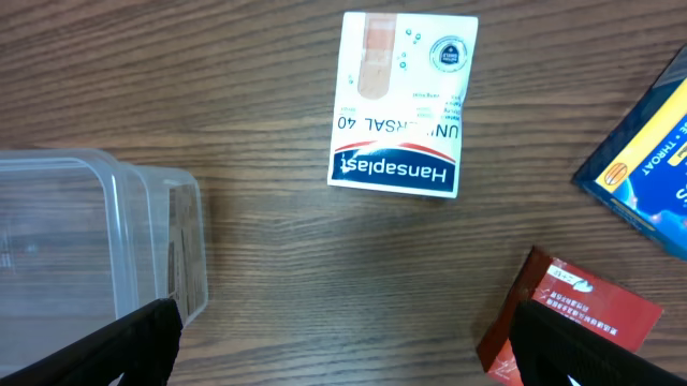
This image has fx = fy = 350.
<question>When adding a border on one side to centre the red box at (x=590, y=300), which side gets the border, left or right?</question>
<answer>Right.</answer>
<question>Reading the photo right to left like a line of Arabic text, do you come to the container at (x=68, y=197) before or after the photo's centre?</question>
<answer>After.</answer>
